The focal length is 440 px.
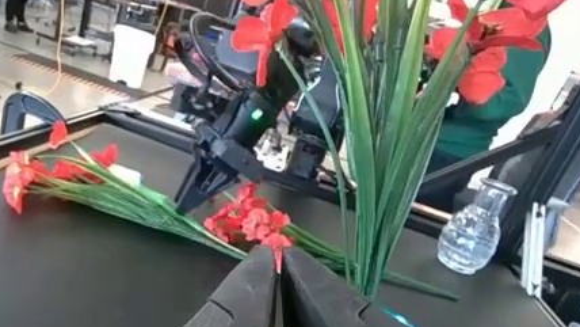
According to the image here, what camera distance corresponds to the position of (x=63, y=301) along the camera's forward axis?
0.326 m

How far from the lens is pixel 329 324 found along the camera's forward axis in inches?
2.65

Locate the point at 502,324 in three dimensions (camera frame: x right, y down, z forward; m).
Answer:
(0.254, 0.195, 0.546)

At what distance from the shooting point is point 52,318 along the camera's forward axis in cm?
30.5

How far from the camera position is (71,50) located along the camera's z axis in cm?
466.6

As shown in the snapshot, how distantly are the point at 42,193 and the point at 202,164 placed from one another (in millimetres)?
180

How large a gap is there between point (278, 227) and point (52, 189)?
0.824ft

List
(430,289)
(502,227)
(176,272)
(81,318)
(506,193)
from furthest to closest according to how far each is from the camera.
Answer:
(502,227) > (506,193) > (430,289) > (176,272) > (81,318)

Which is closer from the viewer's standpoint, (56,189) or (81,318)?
(81,318)

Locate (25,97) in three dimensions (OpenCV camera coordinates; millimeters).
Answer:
(-403, -102, 633)

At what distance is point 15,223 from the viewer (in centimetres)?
40.1

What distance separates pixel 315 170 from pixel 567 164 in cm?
38.6

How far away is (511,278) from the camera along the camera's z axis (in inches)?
27.90

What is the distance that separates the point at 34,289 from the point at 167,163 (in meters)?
0.378

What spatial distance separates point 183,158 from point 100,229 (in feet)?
0.999

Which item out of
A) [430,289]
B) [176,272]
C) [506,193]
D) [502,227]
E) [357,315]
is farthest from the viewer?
[502,227]

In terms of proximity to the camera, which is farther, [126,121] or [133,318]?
[126,121]

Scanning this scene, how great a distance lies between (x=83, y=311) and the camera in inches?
12.76

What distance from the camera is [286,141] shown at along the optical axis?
2.811 ft

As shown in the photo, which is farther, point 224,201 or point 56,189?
point 224,201

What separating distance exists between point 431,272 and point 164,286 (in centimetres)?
39.5

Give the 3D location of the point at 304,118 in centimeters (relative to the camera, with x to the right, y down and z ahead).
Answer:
(2.2, -7.6, 76.8)

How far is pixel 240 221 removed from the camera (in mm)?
499
